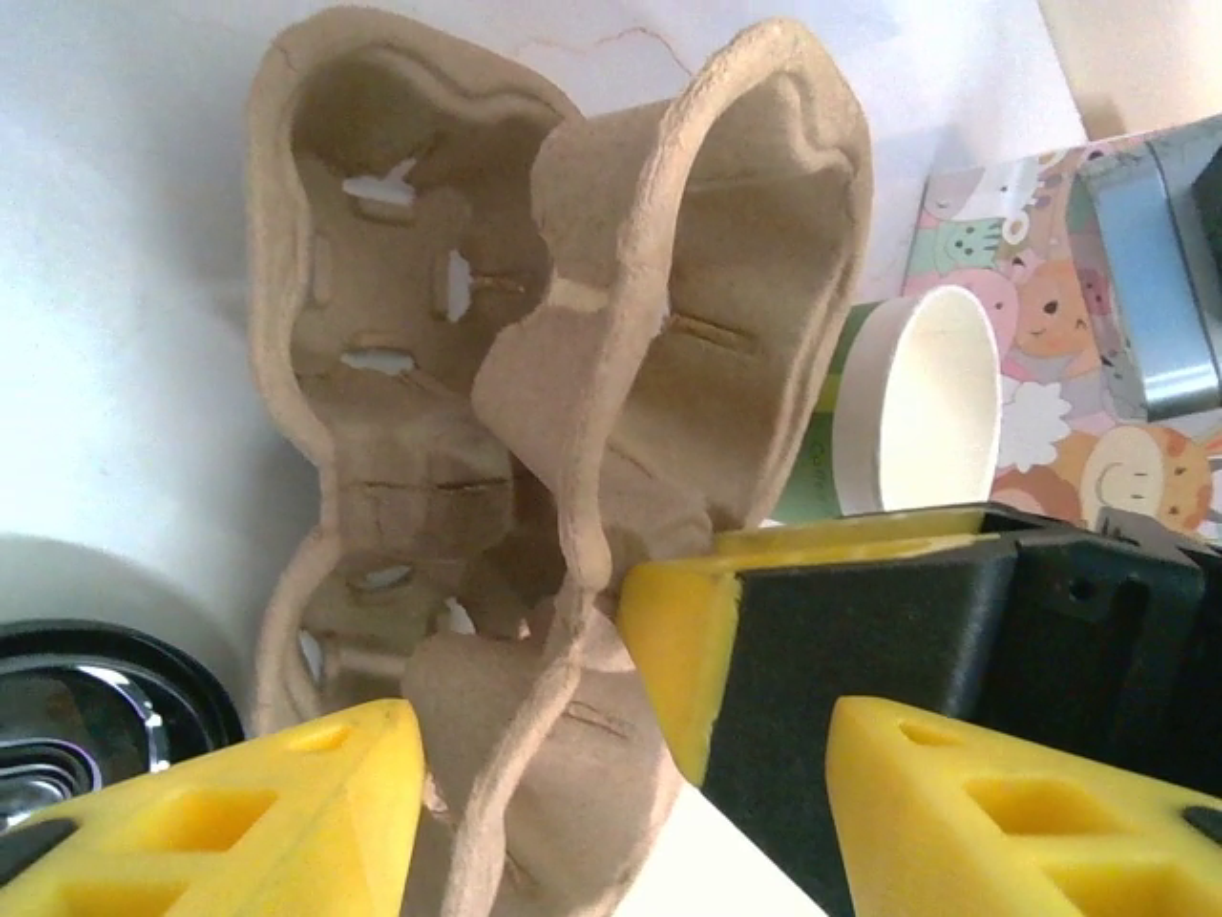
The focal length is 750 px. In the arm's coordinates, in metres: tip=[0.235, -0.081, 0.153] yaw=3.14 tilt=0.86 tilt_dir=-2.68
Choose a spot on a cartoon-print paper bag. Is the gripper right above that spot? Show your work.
Cartoon-print paper bag: pixel (1003, 230)
Going straight down, the gripper lands at: (292, 588)
Gap right in the picture ≈ 0.377 m
Gap up in the picture ≈ 0.120 m
Picture right, in the arm's axes = (cos(yaw), sin(yaw)) = (cos(3.14), sin(3.14)) = (-1.000, 0.002)
Picture up, in the arm's axes = (-sin(yaw), cos(yaw)) = (-0.002, -1.000)
Move = gap right * picture right + gap up * picture up = 0.377 * (-1.000, 0.002) + 0.120 * (-0.002, -1.000) = (-0.377, -0.119) m
Target = tip + move = (0.235, -0.081) + (-0.377, -0.119) = (-0.142, -0.200) m
Distance to move = sqrt((-0.377)^2 + (-0.119)^2) = 0.395 m
Lined up (within 0.02 m)? 0.395 >= 0.02, so no
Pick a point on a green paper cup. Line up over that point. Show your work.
Green paper cup: pixel (905, 425)
Going straight down, the gripper lands at: (292, 588)
Gap right in the picture ≈ 0.203 m
Gap up in the picture ≈ 0.025 m
Picture right, in the arm's axes = (cos(yaw), sin(yaw)) = (cos(3.14), sin(3.14)) = (-1.000, 0.002)
Picture up, in the arm's axes = (-sin(yaw), cos(yaw)) = (-0.002, -1.000)
Move = gap right * picture right + gap up * picture up = 0.203 * (-1.000, 0.002) + 0.025 * (-0.002, -1.000) = (-0.203, -0.025) m
Target = tip + move = (0.235, -0.081) + (-0.203, -0.025) = (0.032, -0.106) m
Distance to move = sqrt((-0.203)^2 + (-0.025)^2) = 0.205 m
Already lined up (within 0.02 m)? 0.205 >= 0.02, so no
